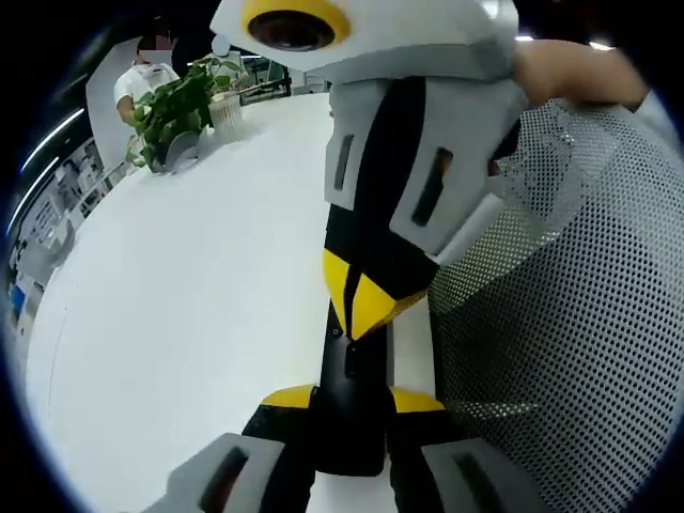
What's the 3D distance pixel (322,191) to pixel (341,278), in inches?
7.2 inches

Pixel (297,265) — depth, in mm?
185 millimeters

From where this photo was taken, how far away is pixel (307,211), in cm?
23.2 centimeters

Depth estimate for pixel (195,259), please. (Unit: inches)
7.6 inches

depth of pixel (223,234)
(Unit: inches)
8.4 inches

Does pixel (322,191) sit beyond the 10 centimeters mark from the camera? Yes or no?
yes

